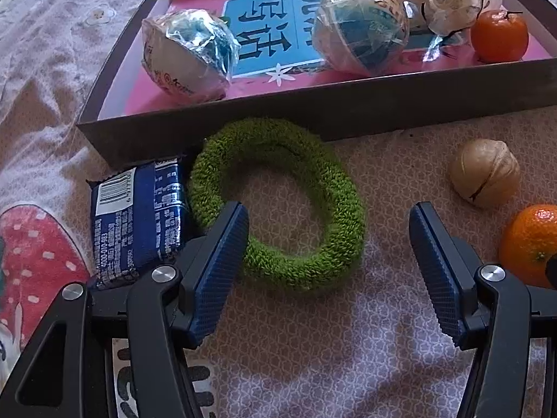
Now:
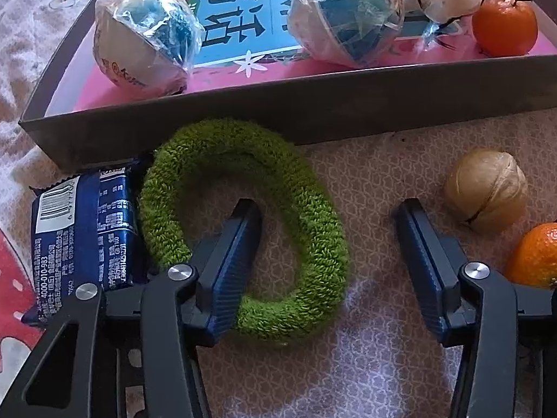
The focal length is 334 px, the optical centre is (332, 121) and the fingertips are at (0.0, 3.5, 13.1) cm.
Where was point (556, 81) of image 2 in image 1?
[545, 82]
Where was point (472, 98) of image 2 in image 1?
[470, 99]
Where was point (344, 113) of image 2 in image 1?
[361, 113]
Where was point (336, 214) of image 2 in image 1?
[356, 188]
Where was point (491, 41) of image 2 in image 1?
[486, 50]
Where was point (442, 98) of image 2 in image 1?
[443, 99]
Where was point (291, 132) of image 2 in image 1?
[317, 128]
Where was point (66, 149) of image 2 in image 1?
[116, 148]
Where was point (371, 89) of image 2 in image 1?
[383, 93]
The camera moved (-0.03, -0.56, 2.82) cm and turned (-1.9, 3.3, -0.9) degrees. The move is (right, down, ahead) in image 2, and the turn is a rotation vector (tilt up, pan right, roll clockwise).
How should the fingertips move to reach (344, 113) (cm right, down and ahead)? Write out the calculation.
Match in image 1: (361, 113)
Lens distortion: small
Corrected for the turn = (361, 113) rotated by (1.9, -3.3, 0.9) degrees = (342, 102)
Shift in y = 102 - 113 = -11 px
Pixels from centre = 102 - 121 = -19 px
Depth = (focal length * move down - pixels from centre * move ahead) / shift = (334 * (-0.56) - (-19) * 2.82) / (-11) = (-187.04 - (-53.58)) / (-11) = -133.46 / (-11) = 12.1 cm
Right of the camera = (x - centre x) * depth / focal length = (344 - 332) * 12.1 / 334 = 0.4 cm
Down from the camera = (y - centre y) * depth / focal length = (113 - 121) * 12.1 / 334 = -0.3 cm
Offset = (right, down, depth) - fingertips = (0.4, -0.3, 12.1) - (0.0, 3.5, 13.1) = (0.4, -3.8, -1.0) cm
Between the fingers? no
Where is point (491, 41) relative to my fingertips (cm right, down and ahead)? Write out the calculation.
Match in image 1: (486, 50)
Lens distortion: large, but it mostly cancels out here
Corrected for the turn = (486, 50) rotated by (1.9, -3.3, 0.9) degrees = (465, 42)
Shift in x = 465 - 491 = -26 px
Pixels from centre = 465 - 332 = 133 px
Depth = (focal length * move right - pixels from centre * move ahead) / shift = (334 * (-0.03) - 133 * 2.82) / (-26) = (-10.02 - 375.06) / (-26) = -385.08 / (-26) = 14.8 cm
Right of the camera: about 7.8 cm
Down from the camera: about -3.9 cm
Offset = (right, down, depth) - fingertips = (7.8, -3.9, 14.8) - (0.0, 3.5, 13.1) = (7.8, -7.4, 1.7) cm
Between the fingers? no
